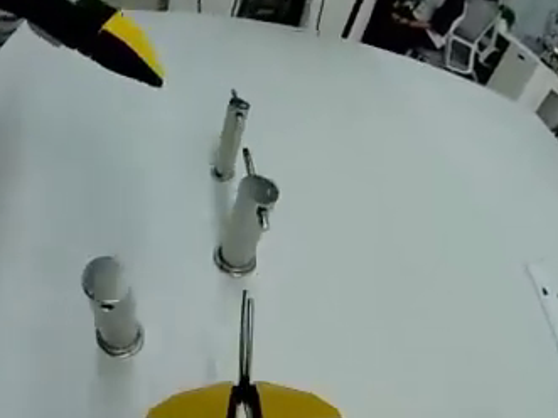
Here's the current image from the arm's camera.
Prompt: Work out how far point (427,128) is from the camera's viewpoint.
A: 30 cm B: 43 cm C: 89 cm D: 62 cm
Response: B

Prompt: Work out how far point (95,211) is from the camera's viewpoint.
A: 21 cm B: 40 cm
Response: A

Prompt: Work out how far point (434,130) is from the camera's viewpoint.
A: 43 cm B: 21 cm C: 11 cm
Response: A

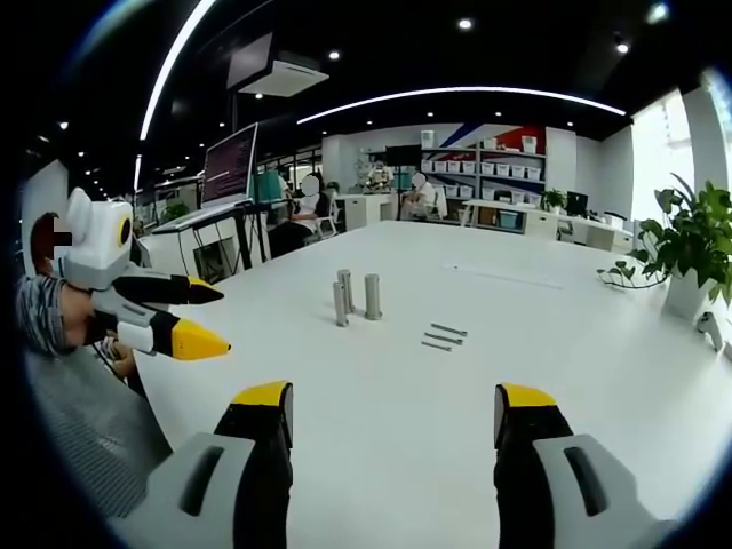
Prompt: Work out how far point (405,189) is from the camera's viewpoint.
A: 654 cm B: 230 cm C: 388 cm
Response: C

Prompt: Work out how far point (383,459) is from the camera's viewpoint.
A: 15 cm B: 4 cm C: 7 cm D: 2 cm
Response: A

Prompt: Work out how far point (231,382) is from the camera's viewpoint.
A: 207 cm B: 46 cm C: 98 cm D: 22 cm
Response: D

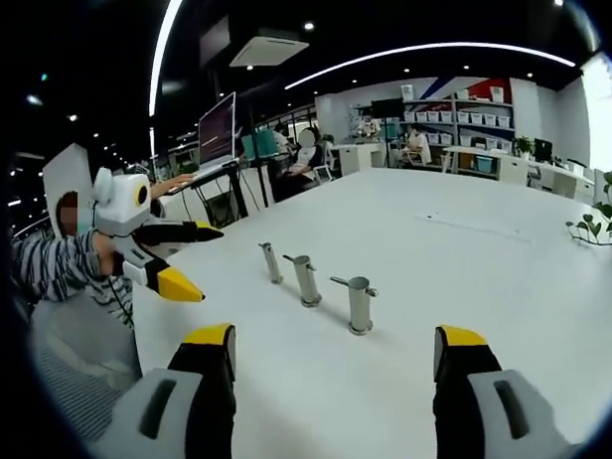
Prompt: Work out how far point (322,149) is from the camera's viewpoint.
A: 265 cm B: 492 cm
Response: A

Prompt: Work out how far point (259,316) is from the camera's viewpoint.
A: 25 cm B: 43 cm C: 76 cm D: 133 cm
Response: A

Prompt: Work out how far point (336,165) is from the camera's viewpoint.
A: 256 cm B: 366 cm C: 522 cm
Response: B

